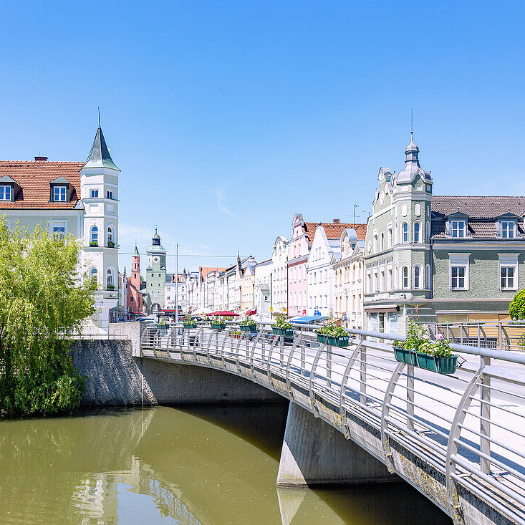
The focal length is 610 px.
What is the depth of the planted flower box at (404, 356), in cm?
696.9
